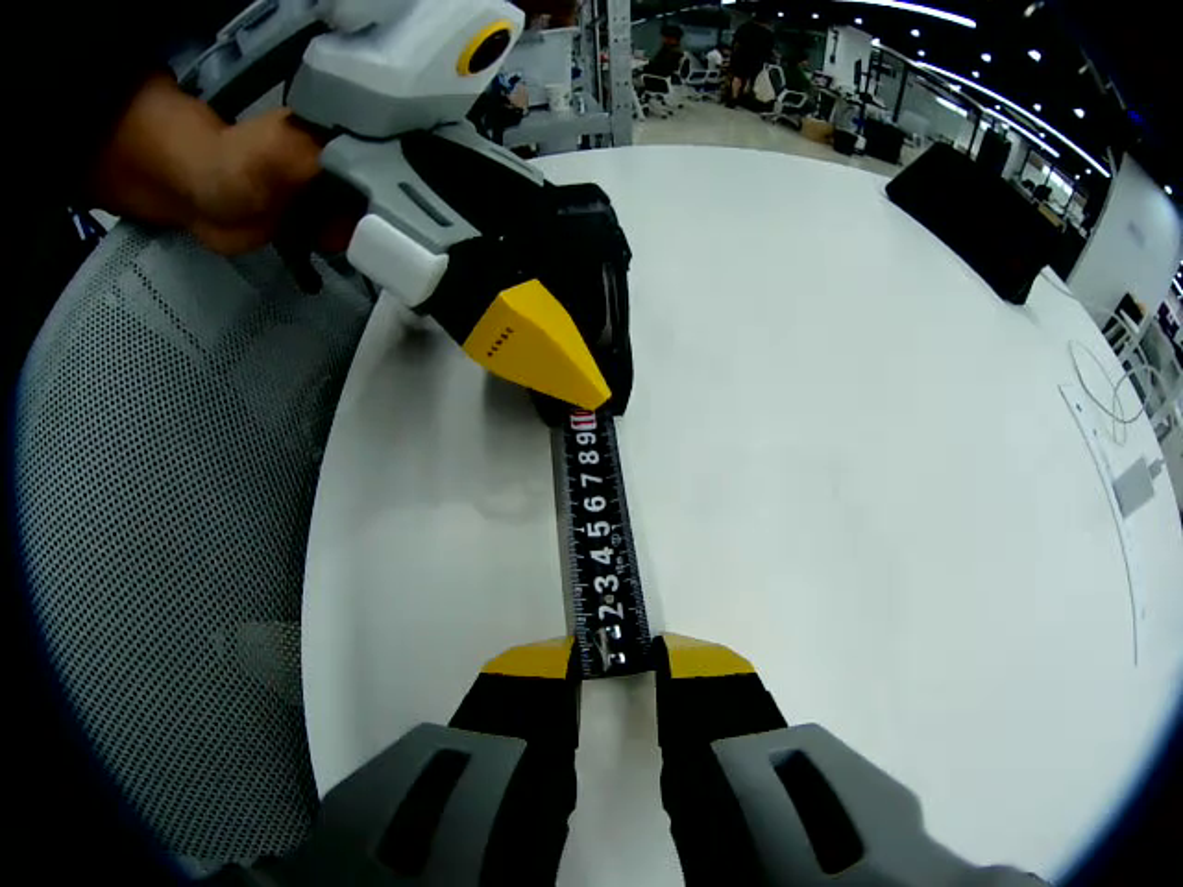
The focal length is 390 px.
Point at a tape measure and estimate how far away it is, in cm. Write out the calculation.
Location: (601, 577)
Edge pixels: (562, 549), (632, 538)
Apparent span = sqrt((632 - 562)**2 + (549 - 538)**2) = 71 px
Actual span ~ 2.4 cm
Distance from the camera = focal length * actual span / apparent span = 390 * 2.4 / 71 = 13.2 cm
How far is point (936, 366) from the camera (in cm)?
18.3
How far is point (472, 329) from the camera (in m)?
0.115
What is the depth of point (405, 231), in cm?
9.3
